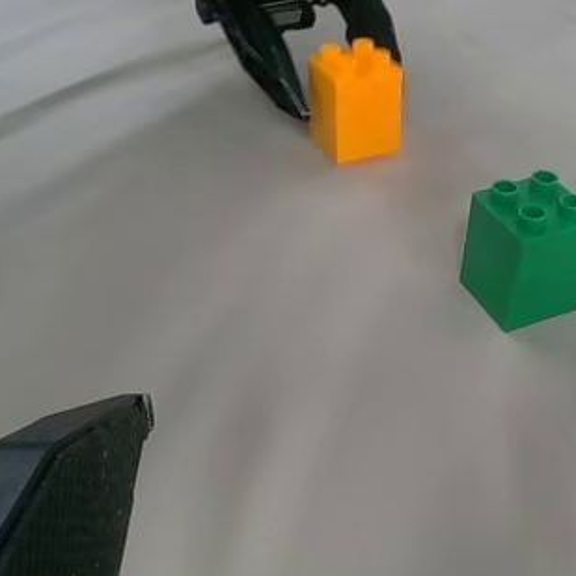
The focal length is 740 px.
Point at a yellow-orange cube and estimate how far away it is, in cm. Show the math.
Pixel: (358, 79)
Edge pixels: (355, 42), (358, 159)
Apparent size = √((358 − 355)² + (159 − 42)²) = 117 px
Actual size ≈ 4.8 cm
Distance = focal length × actual size ÷ apparent size = 740 × 4.8 ÷ 117 = 30.4 cm
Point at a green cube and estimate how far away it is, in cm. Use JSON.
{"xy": [534, 232], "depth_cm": 22.5}
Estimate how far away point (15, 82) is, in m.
0.371
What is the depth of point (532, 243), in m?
0.225
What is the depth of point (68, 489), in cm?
7.5
